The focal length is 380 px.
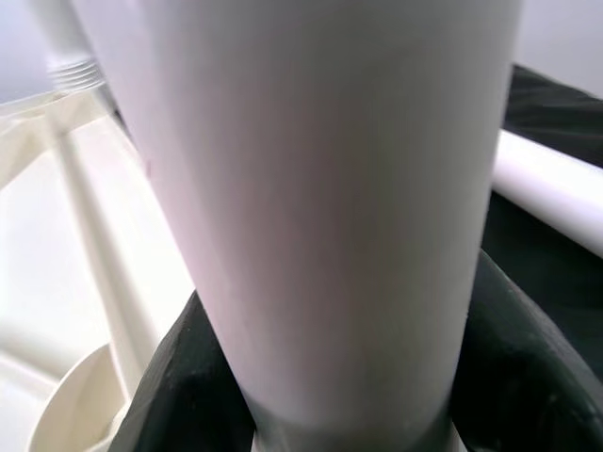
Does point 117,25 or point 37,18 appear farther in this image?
point 37,18

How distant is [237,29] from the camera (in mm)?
39

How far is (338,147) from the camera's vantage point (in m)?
0.04

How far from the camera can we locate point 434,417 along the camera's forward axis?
6.0 centimetres

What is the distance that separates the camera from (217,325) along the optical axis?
0.06 meters

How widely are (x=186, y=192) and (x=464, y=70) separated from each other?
0.04 metres

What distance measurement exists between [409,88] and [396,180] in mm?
11

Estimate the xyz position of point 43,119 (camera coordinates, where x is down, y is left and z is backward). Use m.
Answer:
(-0.093, 0.234, -0.342)

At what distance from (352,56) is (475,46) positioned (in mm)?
14

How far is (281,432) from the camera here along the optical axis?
0.200 ft

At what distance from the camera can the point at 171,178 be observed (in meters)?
0.05

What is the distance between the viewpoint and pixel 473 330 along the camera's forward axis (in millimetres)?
58

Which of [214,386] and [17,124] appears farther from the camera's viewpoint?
[17,124]

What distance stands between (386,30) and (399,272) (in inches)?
1.20

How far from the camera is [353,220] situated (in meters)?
0.05

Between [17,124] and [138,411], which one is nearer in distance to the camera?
[138,411]

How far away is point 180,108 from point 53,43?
16.76 inches

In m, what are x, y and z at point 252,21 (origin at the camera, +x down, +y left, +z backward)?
(-0.021, 0.005, -0.039)

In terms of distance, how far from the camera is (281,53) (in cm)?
3.9

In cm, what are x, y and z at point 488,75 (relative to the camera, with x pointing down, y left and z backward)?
(-1.7, -2.2, -4.5)
